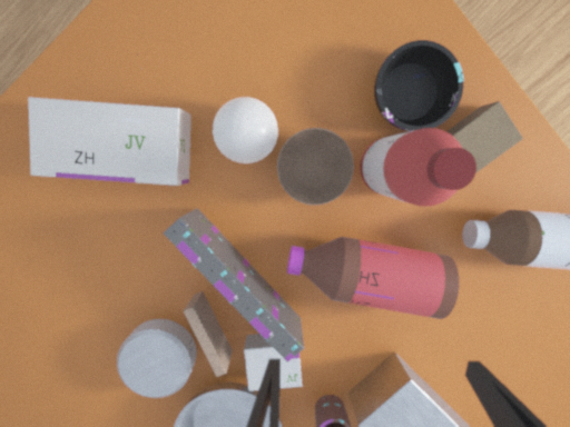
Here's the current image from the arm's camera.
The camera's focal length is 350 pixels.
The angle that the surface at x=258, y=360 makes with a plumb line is 90°.
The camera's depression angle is 82°.
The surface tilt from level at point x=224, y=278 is 0°.
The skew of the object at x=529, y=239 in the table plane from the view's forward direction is 82°.
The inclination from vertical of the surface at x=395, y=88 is 90°.
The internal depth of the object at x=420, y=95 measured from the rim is 3 centimeters.
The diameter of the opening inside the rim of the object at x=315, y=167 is 8 centimeters.
